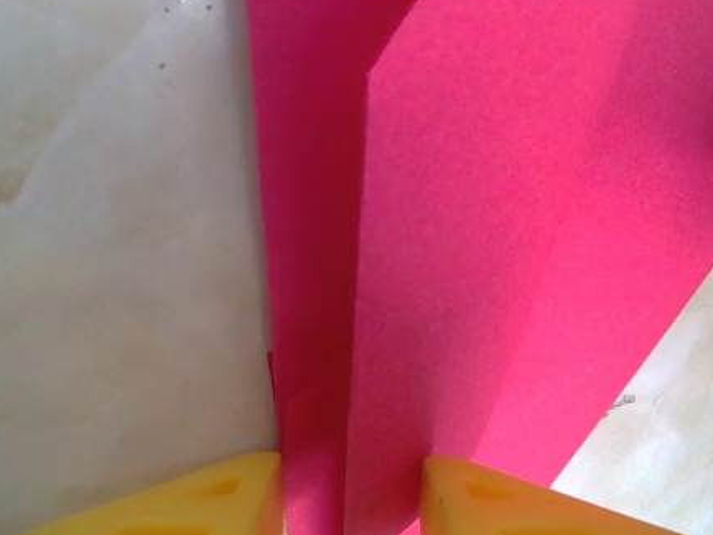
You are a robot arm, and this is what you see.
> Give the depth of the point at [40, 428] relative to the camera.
Somewhere near 77 mm.
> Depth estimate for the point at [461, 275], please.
Somewhere near 97 mm.
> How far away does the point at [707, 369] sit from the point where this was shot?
134 mm, roughly.
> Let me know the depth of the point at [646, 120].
The camera is 103 mm from the point at [646, 120].
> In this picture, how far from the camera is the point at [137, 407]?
The point at [137, 407] sits about 82 mm away.
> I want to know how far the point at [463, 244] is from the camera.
I'd say 95 mm.
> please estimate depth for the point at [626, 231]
110 mm from the camera.
